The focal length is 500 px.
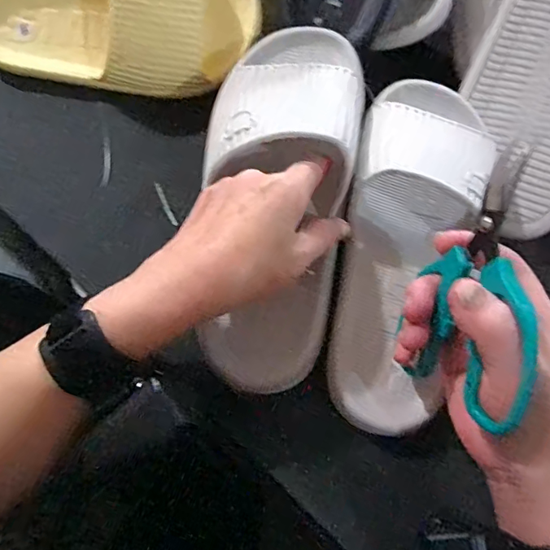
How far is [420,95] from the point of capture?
1.305 ft

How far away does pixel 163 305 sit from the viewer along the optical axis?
0.268 metres

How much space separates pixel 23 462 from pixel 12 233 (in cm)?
58.0

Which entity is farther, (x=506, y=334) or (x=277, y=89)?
(x=277, y=89)

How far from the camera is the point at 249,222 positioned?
27.7 centimetres

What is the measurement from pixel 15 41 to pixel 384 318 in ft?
1.313

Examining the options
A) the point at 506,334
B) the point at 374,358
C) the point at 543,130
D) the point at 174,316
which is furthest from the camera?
the point at 543,130

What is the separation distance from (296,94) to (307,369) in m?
0.187

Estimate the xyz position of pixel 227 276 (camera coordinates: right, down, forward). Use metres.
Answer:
(-0.026, 0.001, 0.274)

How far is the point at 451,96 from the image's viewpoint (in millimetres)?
397

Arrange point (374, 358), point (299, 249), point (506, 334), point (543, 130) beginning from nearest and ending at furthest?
point (506, 334), point (299, 249), point (374, 358), point (543, 130)

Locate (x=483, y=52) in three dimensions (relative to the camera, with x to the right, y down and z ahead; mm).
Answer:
(171, -182, 410)

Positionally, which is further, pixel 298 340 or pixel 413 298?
pixel 298 340

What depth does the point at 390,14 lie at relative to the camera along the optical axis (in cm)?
42.3

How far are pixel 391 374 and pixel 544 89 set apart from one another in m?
0.257

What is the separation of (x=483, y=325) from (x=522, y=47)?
0.279 metres

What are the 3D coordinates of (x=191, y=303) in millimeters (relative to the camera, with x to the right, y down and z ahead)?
(-45, 15, 270)

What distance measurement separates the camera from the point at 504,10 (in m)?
0.403

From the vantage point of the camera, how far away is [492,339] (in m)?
0.239

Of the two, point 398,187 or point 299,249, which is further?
point 398,187

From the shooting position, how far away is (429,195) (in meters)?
0.345

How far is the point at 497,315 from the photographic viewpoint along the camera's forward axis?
0.781ft

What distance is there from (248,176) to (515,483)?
220 millimetres
